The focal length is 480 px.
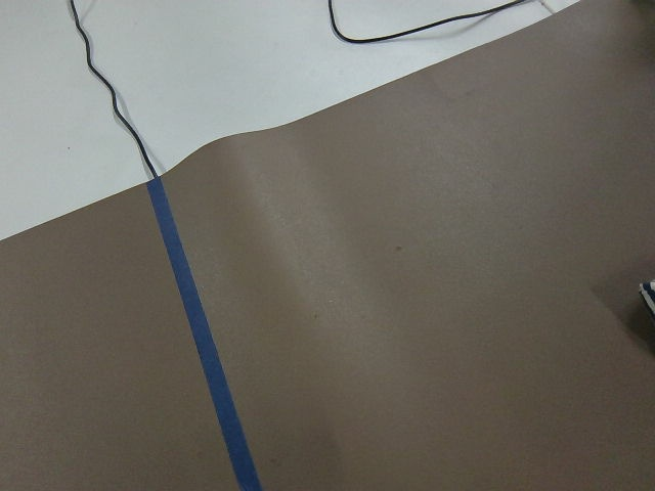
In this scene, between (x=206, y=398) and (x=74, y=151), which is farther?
(x=74, y=151)

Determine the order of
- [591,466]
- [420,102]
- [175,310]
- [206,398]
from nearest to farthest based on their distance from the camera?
1. [591,466]
2. [206,398]
3. [175,310]
4. [420,102]

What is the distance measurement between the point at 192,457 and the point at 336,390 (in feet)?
0.26

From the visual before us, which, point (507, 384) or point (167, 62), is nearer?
point (507, 384)

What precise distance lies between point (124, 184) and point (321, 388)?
12.09 inches

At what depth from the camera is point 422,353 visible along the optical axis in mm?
247

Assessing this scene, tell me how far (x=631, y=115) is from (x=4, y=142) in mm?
557

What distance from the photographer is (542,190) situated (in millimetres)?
282

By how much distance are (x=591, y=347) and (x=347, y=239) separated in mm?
139

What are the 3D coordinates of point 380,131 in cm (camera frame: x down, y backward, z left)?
(-7.7, -31.3, -3.4)

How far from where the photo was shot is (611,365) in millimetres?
235

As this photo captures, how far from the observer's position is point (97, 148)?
470 mm

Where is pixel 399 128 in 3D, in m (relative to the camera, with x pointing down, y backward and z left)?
(-0.079, -0.313, -0.047)

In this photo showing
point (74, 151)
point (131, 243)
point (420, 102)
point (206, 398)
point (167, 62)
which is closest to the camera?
point (206, 398)

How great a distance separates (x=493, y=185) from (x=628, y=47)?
14.9 centimetres

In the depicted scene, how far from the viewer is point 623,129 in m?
0.29

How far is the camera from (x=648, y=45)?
0.32 m

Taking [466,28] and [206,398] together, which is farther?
[466,28]

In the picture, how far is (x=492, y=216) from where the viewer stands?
0.28m

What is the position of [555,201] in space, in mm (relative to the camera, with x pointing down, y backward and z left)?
(-28, -278, -133)

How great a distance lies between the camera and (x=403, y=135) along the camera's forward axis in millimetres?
310

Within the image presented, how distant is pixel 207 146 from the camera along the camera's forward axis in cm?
31.8

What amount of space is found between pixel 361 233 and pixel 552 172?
0.396 ft
